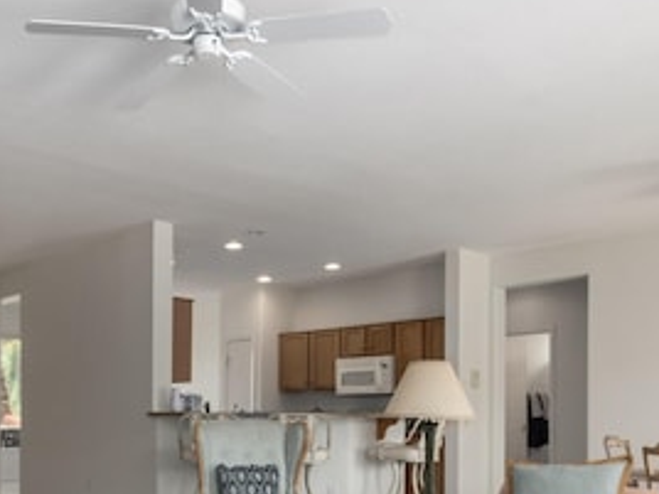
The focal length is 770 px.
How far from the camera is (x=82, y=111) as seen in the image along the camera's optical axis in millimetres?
3920

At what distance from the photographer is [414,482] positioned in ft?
22.6

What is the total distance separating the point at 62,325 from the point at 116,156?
3.12 meters

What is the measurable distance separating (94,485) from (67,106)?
4025mm

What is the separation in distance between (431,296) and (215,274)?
244cm

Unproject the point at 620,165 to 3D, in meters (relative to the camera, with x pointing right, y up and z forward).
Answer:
(1.75, 0.46, 5.32)

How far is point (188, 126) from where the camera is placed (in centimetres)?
424

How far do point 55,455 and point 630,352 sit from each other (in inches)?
208

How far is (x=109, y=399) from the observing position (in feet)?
21.4

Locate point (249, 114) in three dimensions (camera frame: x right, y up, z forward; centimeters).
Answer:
(-44, 67, 411)

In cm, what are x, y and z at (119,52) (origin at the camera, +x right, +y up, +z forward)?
(-90, 82, 330)

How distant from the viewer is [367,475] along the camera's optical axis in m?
6.59

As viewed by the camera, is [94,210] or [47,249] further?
[47,249]

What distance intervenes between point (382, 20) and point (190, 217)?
3.95 metres

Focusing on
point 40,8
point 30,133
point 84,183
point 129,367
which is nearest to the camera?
point 40,8

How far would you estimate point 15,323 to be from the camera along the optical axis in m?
10.4

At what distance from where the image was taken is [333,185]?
5522mm

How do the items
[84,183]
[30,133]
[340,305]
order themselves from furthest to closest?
[340,305] > [84,183] > [30,133]

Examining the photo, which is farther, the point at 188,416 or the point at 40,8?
the point at 188,416

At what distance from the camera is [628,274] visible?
7.26 m

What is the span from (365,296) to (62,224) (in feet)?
13.5

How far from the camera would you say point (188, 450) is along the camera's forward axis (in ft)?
19.2

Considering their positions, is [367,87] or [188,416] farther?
[188,416]
